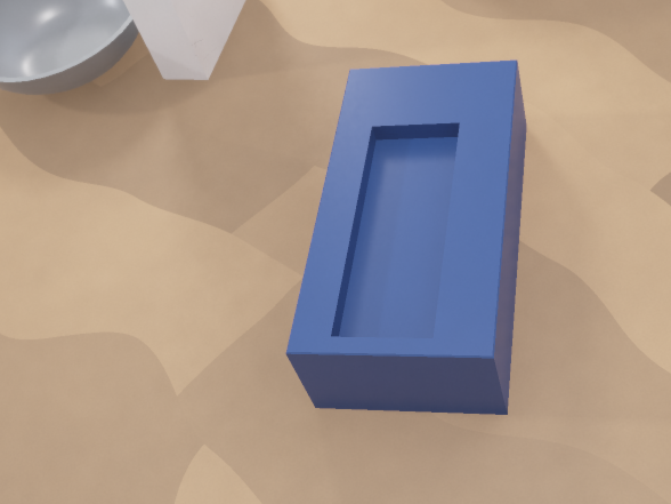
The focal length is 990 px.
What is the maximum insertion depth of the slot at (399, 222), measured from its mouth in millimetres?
8
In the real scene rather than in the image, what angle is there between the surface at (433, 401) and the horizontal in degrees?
90
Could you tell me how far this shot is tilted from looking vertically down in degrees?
39
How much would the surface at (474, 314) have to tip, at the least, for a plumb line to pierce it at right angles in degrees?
0
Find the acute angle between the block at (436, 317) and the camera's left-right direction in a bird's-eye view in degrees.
80
